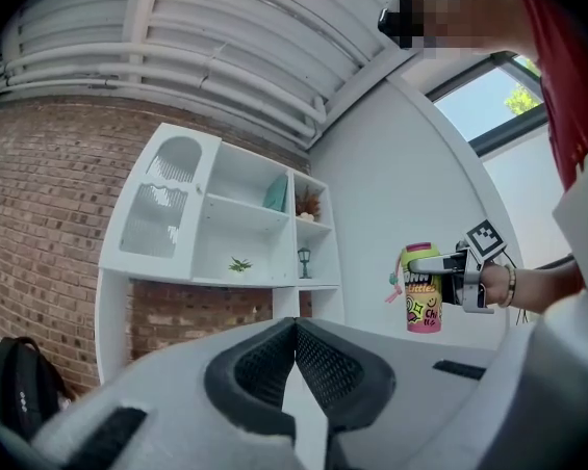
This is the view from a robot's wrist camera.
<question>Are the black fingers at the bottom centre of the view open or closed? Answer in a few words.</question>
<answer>Closed, with tips together</answer>
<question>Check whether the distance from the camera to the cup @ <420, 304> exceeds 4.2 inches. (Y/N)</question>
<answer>Y.</answer>
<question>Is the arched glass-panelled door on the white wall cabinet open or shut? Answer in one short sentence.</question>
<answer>The cabinet door is shut.</answer>
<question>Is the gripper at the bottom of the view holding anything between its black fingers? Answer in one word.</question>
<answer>No</answer>
